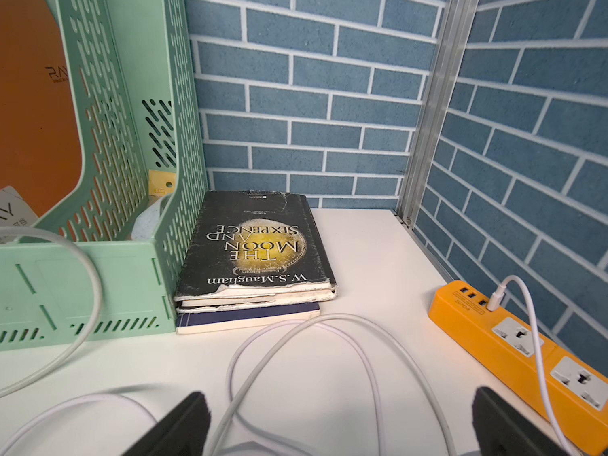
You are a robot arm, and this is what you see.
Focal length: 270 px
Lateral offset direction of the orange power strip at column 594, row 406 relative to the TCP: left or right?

My answer: right.

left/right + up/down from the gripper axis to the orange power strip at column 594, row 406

The gripper should go 19.6 cm right and 10.5 cm down.

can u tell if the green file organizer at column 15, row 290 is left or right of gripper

Left.

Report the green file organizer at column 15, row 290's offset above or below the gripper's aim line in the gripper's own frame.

It's 2.7 cm down in the gripper's frame.

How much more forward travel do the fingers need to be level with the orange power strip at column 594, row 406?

The orange power strip at column 594, row 406: 7.2 cm.

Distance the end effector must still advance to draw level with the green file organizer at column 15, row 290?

Looks like 9.8 cm.

